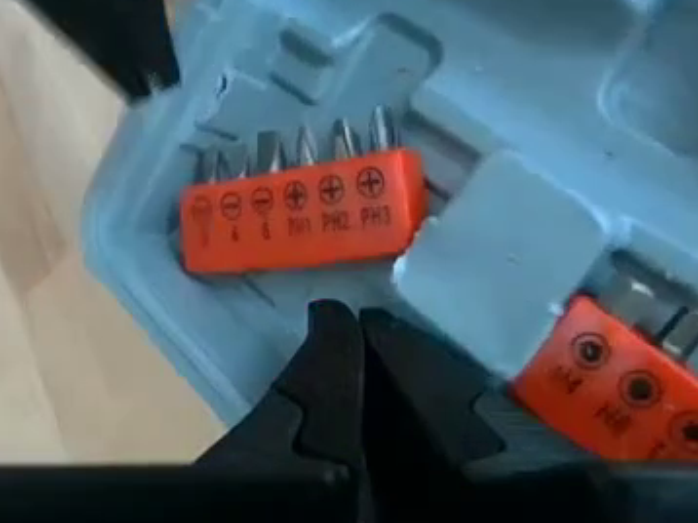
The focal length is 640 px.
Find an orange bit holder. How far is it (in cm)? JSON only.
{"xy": [332, 211], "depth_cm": 10.8}
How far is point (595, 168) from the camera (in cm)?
9.2
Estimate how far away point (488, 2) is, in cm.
10.4
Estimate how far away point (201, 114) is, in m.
0.129
